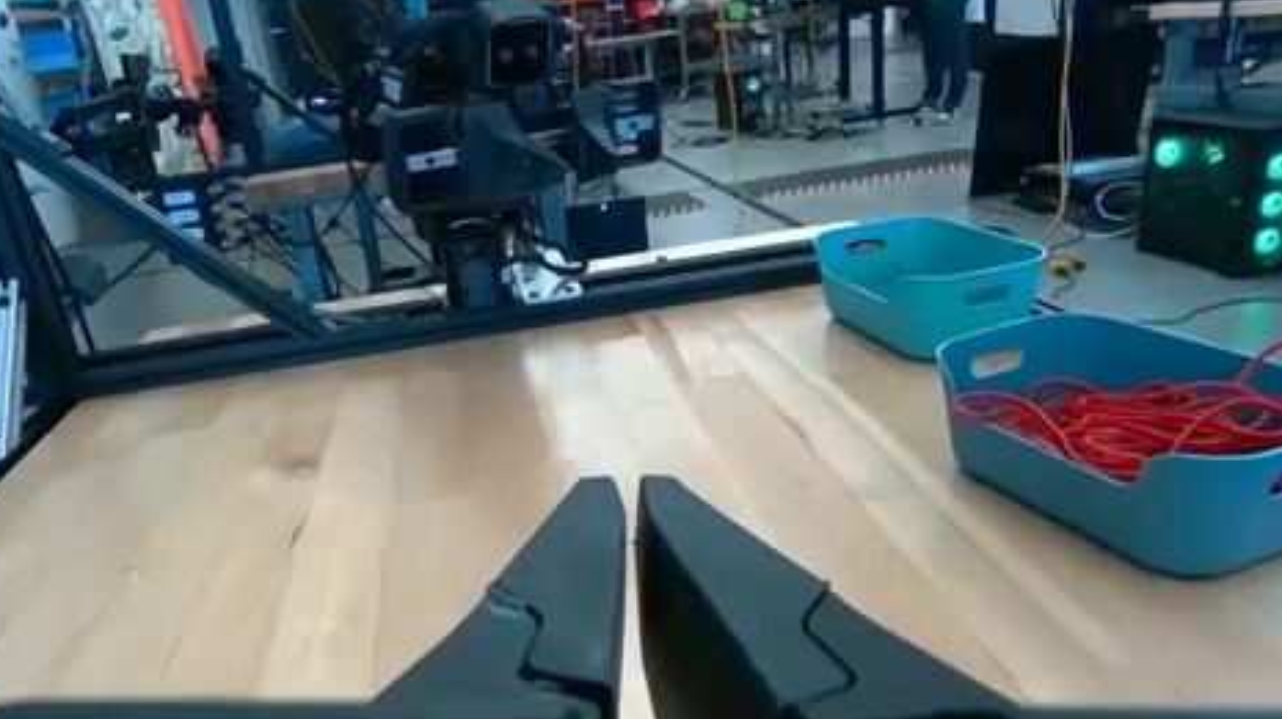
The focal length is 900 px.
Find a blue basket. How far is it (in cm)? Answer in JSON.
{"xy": [955, 298], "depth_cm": 56.2}
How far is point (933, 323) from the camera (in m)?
0.571
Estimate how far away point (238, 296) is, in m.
0.745
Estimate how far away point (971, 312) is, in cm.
56.5
